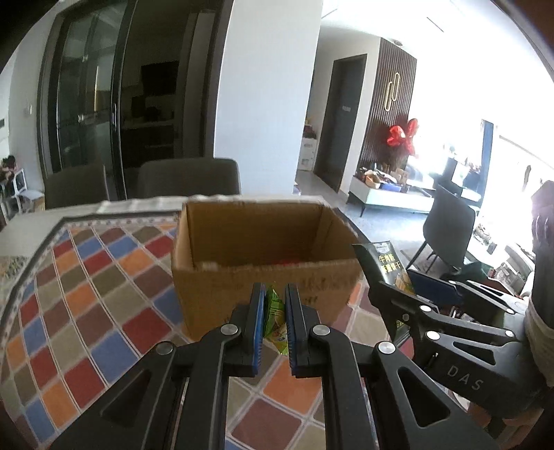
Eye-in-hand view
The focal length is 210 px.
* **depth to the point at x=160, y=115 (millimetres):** 2579
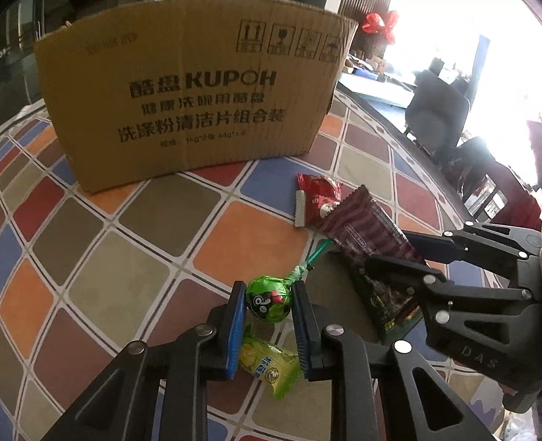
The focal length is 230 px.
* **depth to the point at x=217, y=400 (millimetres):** 98
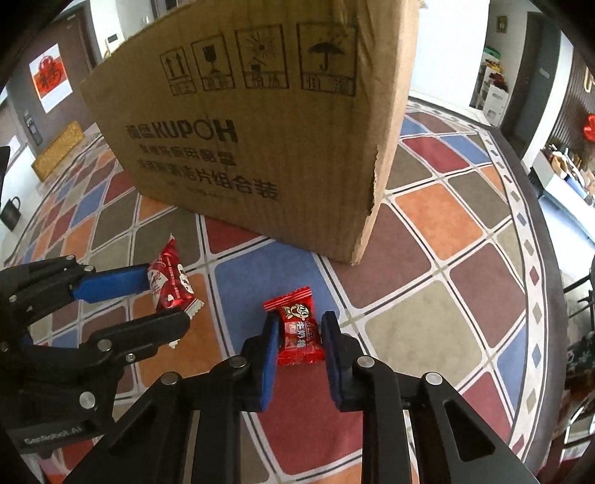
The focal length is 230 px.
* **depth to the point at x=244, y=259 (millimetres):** 154
